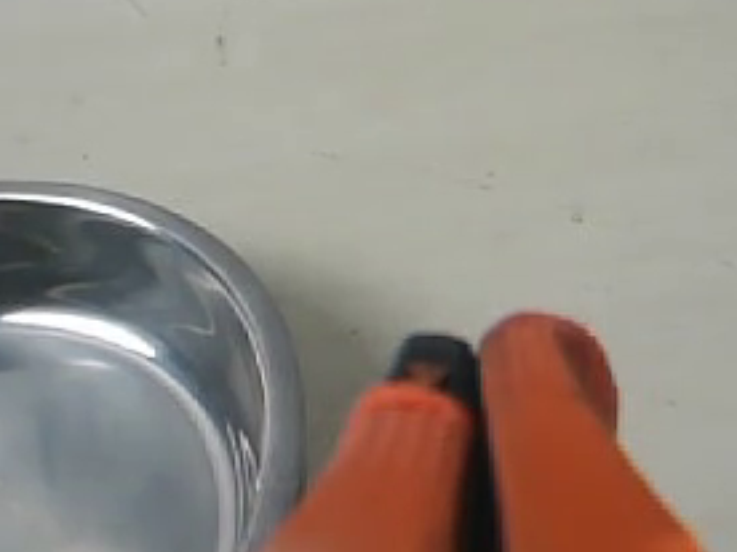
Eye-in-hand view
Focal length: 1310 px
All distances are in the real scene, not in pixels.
The segment joining point (412, 374) and point (551, 521) has a length of 2.4 centimetres.
The real-world distance between point (714, 404) and point (241, 457) is approximately 12.6 centimetres.
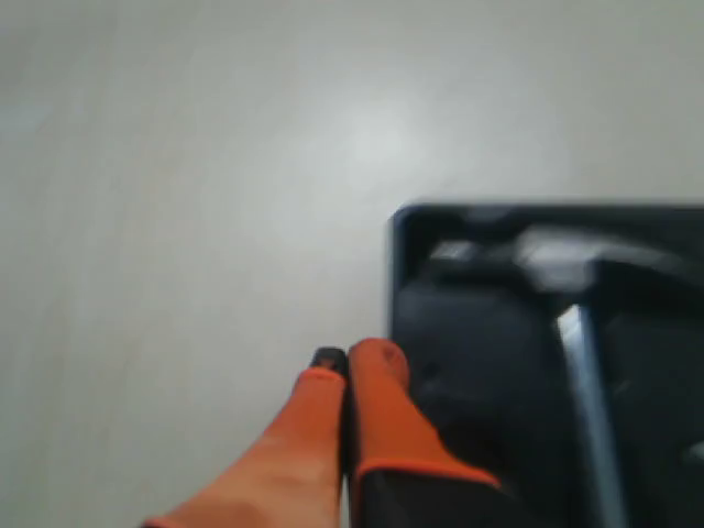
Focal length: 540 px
The segment joining point (113, 288) and point (255, 268) has a length of 6.2 centimetres.
The real-world distance between point (472, 146) and point (152, 17) is approximately 20.4 centimetres.
